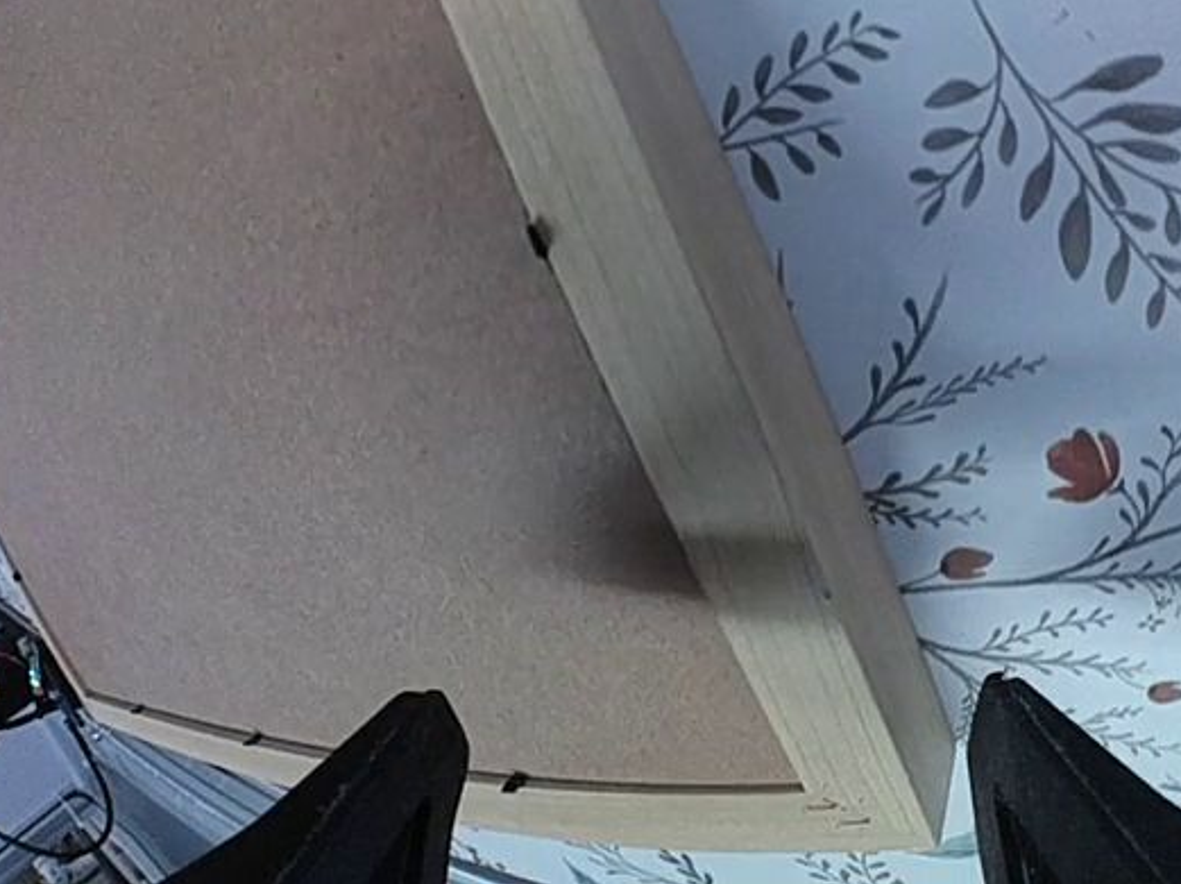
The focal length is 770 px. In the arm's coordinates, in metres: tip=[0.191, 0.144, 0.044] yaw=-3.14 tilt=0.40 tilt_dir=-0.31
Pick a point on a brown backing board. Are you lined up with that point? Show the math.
Brown backing board: pixel (304, 465)
Spot straight below the gripper: (746, 669)
Offset right in the picture ≈ -0.095 m
Offset up in the picture ≈ 0.013 m
Picture right, in the arm's axes = (cos(yaw), sin(yaw)) = (cos(-3.14), sin(-3.14)) = (-1.000, -0.002)
Picture up, in the arm's axes = (-sin(yaw), cos(yaw)) = (0.002, -1.000)
Move = offset right × picture right + offset up × picture up = -0.095 × (-1.000, -0.002) + 0.013 × (0.002, -1.000) = (0.095, -0.013) m
New position = tip + move = (0.191, 0.144) + (0.095, -0.013) = (0.286, 0.131) m
Distance to move = √(0.095² + (-0.013)²) = 0.096 m
Lined up (within 0.02 m)? 0.096 ≥ 0.02, so no
